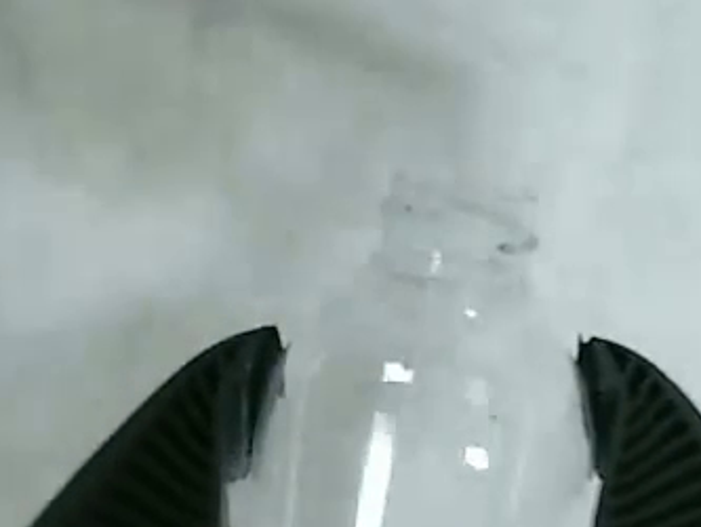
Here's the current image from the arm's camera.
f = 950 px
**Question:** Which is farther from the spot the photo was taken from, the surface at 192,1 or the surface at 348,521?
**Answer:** the surface at 348,521

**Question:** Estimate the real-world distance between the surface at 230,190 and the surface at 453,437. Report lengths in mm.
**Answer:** 58 mm

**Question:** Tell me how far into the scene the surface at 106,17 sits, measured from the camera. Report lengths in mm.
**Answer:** 146 mm

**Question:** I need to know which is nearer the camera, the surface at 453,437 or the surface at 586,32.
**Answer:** the surface at 586,32

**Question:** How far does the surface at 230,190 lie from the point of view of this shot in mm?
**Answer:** 154 mm

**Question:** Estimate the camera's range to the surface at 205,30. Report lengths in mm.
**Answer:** 145 mm

